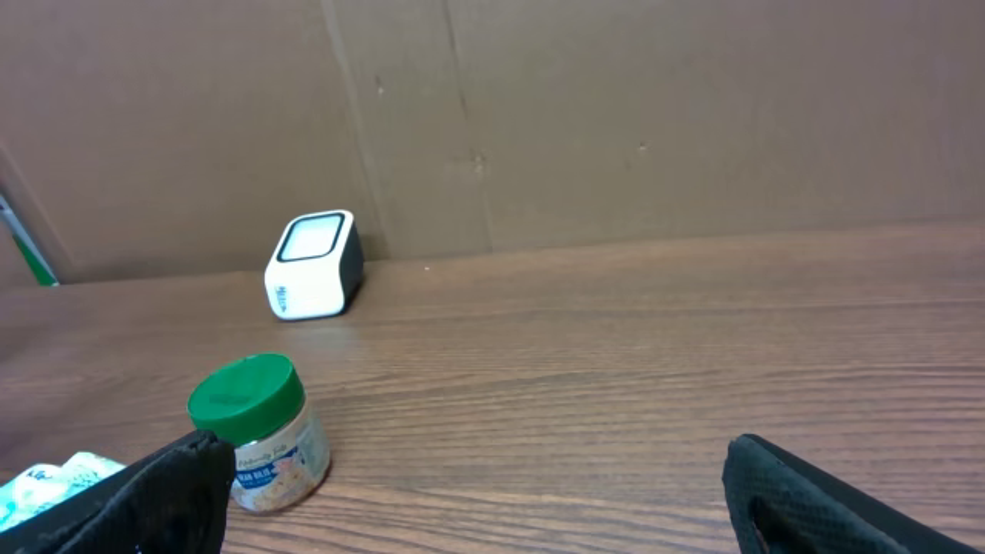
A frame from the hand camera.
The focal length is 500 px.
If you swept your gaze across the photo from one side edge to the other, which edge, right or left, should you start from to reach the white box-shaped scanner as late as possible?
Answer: right
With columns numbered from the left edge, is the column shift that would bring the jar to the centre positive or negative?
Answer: positive
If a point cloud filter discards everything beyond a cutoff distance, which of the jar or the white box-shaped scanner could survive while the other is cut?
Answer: the jar
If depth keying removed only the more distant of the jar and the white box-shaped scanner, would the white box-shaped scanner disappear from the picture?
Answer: yes
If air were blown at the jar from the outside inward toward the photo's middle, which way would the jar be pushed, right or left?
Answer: right
